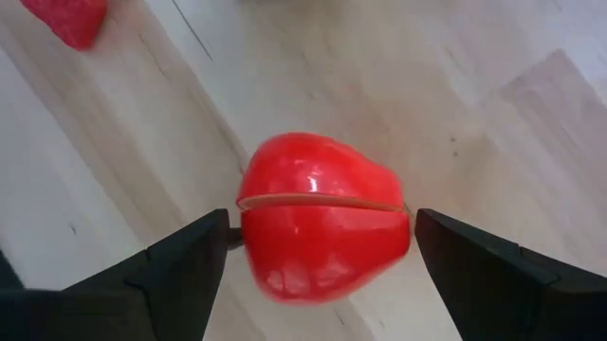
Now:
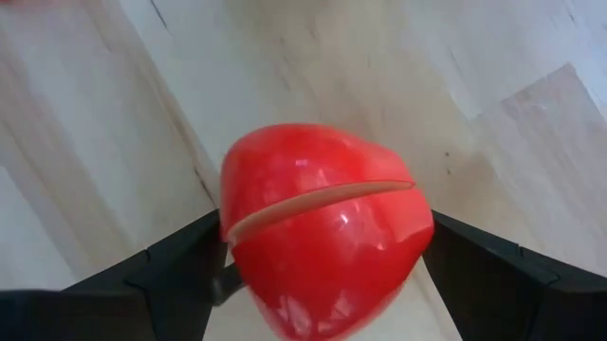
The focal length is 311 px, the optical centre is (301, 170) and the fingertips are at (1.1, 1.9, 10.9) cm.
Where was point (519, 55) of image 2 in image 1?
[512, 46]
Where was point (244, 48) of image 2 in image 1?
[271, 65]
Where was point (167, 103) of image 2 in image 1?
[212, 114]
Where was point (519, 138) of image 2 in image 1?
[518, 120]
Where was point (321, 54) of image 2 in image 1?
[336, 62]
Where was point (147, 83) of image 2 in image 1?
[196, 100]
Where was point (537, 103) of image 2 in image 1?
[532, 87]
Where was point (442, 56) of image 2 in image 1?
[442, 53]
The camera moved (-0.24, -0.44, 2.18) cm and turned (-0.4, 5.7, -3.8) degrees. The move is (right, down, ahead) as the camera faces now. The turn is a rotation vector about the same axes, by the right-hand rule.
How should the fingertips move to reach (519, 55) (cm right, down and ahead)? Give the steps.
Match in image 1: (512, 46)
Lens distortion: small
Corrected for the turn = (512, 46) rotated by (0.4, -5.7, 3.8) degrees = (477, 63)
Parallax in x = 477 - 519 = -42 px
Pixels from centre = 477 - 301 = 176 px
Depth = (focal length · move right - pixels from centre · move ahead) / parallax = (311 · (-0.24) - 176 · 2.18) / (-42) = (-74.64 - 383.68) / (-42) = -458.32 / (-42) = 10.9 cm
Right of the camera ≈ 7.8 cm
Down from the camera ≈ -4.1 cm
From the fingertips = (right, down, depth) - fingertips = (7.8, -4.1, 10.9) - (1.1, 1.9, 10.9) = (6.7, -6.0, 0.0) cm
Between the fingers? no
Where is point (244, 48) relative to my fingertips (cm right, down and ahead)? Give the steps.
Match in image 1: (271, 65)
Lens distortion: small
Corrected for the turn = (271, 65) rotated by (0.4, -5.7, 3.8) degrees = (247, 58)
Parallax in y = 58 - 48 = 10 px
Pixels from centre = 58 - 170 = -112 px
Depth = (focal length · move down - pixels from centre · move ahead) / parallax = (311 · (-0.44) - (-112) · 2.18) / 10 = (-136.84 - (-244.16)) / 10 = 107.32 / 10 = 10.7 cm
Right of the camera = (x - centre x) · depth / focal length = (244 - 301) · 10.7 / 311 = -2.0 cm
Down from the camera = (y - centre y) · depth / focal length = (48 - 170) · 10.7 / 311 = -4.2 cm
From the fingertips = (right, down, depth) - fingertips = (-2.0, -4.2, 10.7) - (1.1, 1.9, 10.9) = (-3.1, -6.1, -0.2) cm
Between the fingers? no
